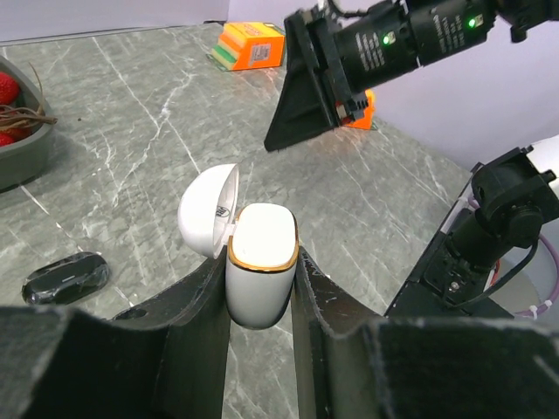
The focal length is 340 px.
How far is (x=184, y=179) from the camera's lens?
0.444m

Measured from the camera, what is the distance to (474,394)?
0.100ft

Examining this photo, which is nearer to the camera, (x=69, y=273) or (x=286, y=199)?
(x=69, y=273)

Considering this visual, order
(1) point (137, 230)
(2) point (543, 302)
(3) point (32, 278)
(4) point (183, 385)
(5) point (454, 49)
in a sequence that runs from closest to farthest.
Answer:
(4) point (183, 385) → (5) point (454, 49) → (3) point (32, 278) → (1) point (137, 230) → (2) point (543, 302)

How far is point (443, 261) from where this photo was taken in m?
0.443

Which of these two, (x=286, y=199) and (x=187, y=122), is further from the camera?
(x=187, y=122)

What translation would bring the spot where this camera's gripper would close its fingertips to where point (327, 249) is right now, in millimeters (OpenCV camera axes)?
(67, 29, 273)

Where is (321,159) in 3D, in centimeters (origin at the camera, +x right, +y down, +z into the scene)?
(7.0, -8.5, 55.3)

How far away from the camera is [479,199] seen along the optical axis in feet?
1.320

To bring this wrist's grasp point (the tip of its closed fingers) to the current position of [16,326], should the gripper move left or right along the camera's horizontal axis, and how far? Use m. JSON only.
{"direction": "left", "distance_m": 0.021}

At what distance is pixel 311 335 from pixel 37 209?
0.395 metres

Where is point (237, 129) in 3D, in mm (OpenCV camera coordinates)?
(-66, -132, 552)

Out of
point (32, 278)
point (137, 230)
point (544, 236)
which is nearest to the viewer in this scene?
point (32, 278)

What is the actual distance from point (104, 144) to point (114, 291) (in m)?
0.225

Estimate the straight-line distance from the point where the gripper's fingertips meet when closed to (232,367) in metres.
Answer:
0.193

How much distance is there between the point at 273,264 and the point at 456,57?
677mm

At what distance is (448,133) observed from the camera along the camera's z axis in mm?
685

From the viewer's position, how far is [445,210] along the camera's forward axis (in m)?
0.539

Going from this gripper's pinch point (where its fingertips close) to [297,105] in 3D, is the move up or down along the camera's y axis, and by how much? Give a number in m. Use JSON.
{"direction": "up", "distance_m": 0.114}

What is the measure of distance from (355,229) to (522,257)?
0.271 m

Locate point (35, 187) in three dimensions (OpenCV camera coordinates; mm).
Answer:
(-271, -27, 378)

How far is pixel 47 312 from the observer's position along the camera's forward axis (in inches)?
1.40

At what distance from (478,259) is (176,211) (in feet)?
1.256

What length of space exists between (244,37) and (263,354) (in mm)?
592

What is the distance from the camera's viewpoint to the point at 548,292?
46.3cm

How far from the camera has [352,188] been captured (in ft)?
1.702
